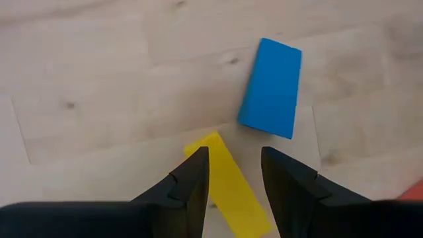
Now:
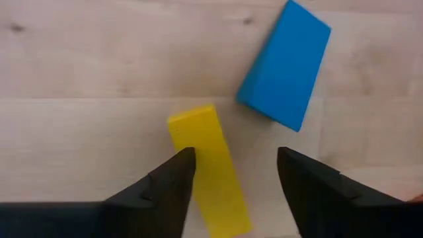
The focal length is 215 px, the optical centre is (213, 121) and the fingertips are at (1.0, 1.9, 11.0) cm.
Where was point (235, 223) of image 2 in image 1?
[256, 224]
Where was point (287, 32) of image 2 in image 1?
[266, 63]
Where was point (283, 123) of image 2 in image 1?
[277, 134]
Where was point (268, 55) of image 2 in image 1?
[253, 84]
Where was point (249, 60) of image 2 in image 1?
[241, 90]
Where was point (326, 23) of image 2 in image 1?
[296, 48]
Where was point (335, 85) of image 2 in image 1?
[318, 94]
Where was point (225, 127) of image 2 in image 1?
[230, 147]
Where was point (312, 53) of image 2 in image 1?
[289, 75]
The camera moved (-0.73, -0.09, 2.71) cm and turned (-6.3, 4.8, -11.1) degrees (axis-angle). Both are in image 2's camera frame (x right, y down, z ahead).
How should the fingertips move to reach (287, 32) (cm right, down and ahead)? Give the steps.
Same point in image 1: (266, 63)
Lens distortion: small
With the camera's turn undone = (266, 63) rotated by (6.3, -4.8, 11.1) degrees = (261, 48)
Shift in x = 261 - 287 = -26 px
Pixels from centre = 261 - 213 = 48 px
Depth = (focal length * move right - pixels from centre * move ahead) / shift = (215 * (-0.73) - 48 * 2.71) / (-26) = (-156.95 - 130.08) / (-26) = -287.03 / (-26) = 11.0 cm
Right of the camera = (x - centre x) * depth / focal length = (287 - 213) * 11.0 / 215 = 3.8 cm
Down from the camera = (y - centre y) * depth / focal length = (32 - 121) * 11.0 / 215 = -4.6 cm
Offset = (right, down, depth) - fingertips = (3.8, -4.6, 11.0) - (1.0, 1.9, 11.0) = (2.8, -6.5, 0.0) cm
Would closing now pinch that exact spot? no
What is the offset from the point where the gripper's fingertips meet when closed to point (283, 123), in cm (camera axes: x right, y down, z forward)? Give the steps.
Same point in image 1: (277, 134)
Lens distortion: small
With the camera's turn undone = (277, 134) rotated by (6.3, -4.8, 11.1) degrees = (256, 121)
Shift in x = 256 - 283 = -27 px
Pixels from centre = 256 - 213 = 43 px
Depth = (focal length * move right - pixels from centre * move ahead) / shift = (215 * (-0.73) - 43 * 2.71) / (-27) = (-156.95 - 116.53) / (-27) = -273.48 / (-27) = 10.1 cm
Right of the camera = (x - centre x) * depth / focal length = (283 - 213) * 10.1 / 215 = 3.3 cm
Down from the camera = (y - centre y) * depth / focal length = (123 - 121) * 10.1 / 215 = 0.1 cm
Offset = (right, down, depth) - fingertips = (3.3, 0.1, 10.1) - (1.0, 1.9, 11.0) = (2.3, -1.8, -0.9) cm
Would closing now pinch that exact spot? no
